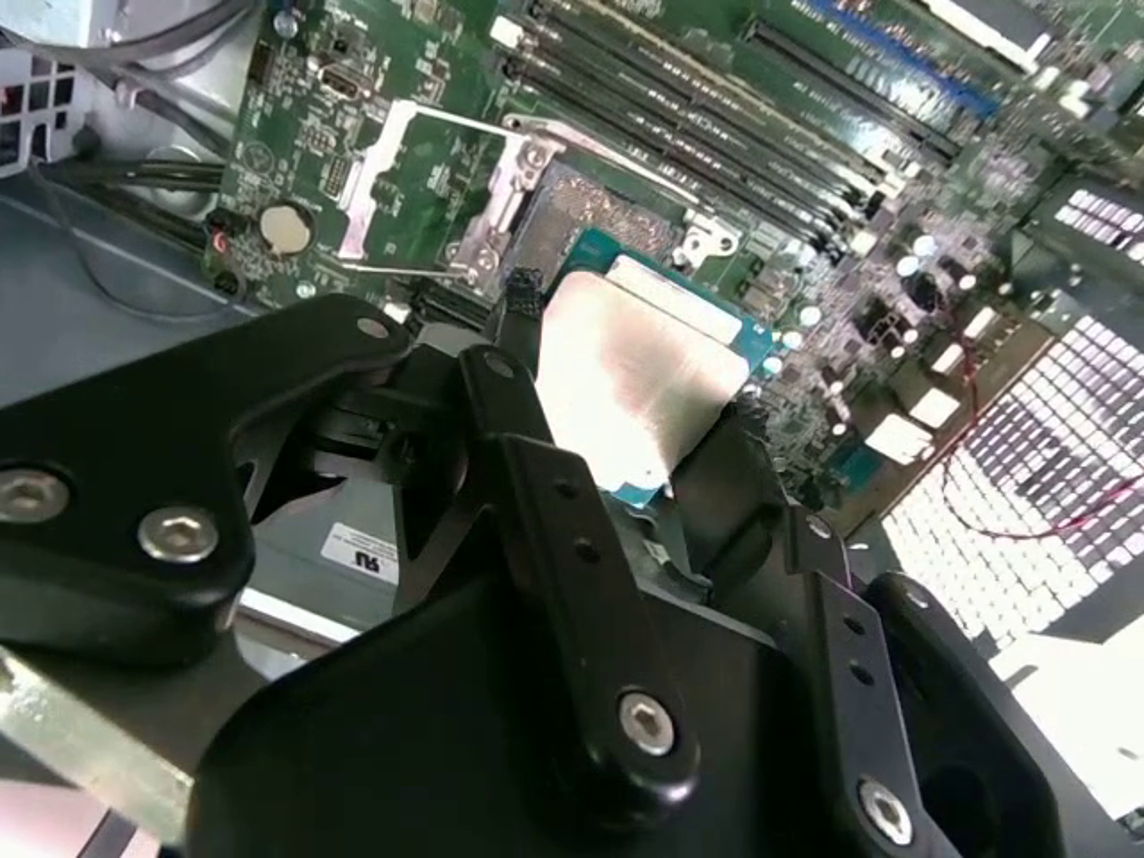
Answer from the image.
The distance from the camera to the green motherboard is 264 millimeters.
